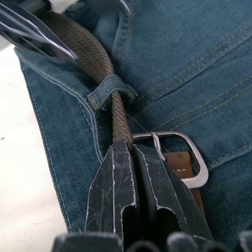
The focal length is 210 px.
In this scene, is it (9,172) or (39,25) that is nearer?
(39,25)

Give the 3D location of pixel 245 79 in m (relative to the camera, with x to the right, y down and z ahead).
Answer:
(0.078, -0.030, 0.136)

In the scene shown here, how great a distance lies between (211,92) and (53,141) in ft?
0.356

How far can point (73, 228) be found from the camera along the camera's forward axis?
0.375 ft

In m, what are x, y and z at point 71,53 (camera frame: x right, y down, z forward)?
(-0.034, -0.045, 0.128)

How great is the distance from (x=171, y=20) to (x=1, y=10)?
128 mm

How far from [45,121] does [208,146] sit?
0.110 m

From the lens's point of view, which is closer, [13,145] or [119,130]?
[119,130]

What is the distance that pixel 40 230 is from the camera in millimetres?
126

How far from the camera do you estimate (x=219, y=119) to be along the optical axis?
125 mm

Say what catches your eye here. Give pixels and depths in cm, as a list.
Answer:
- buckle (198, 180): 9.9 cm
- braided belt (93, 58): 13.9 cm

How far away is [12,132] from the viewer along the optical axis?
0.162m

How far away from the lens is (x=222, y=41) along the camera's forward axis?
15.6 cm

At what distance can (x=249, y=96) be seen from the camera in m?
0.129

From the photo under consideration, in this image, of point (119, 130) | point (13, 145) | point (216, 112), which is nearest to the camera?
point (119, 130)

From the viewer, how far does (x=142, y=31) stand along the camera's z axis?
0.173 m

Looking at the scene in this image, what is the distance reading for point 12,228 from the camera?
13.1 centimetres

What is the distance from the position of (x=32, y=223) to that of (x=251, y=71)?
0.174 meters
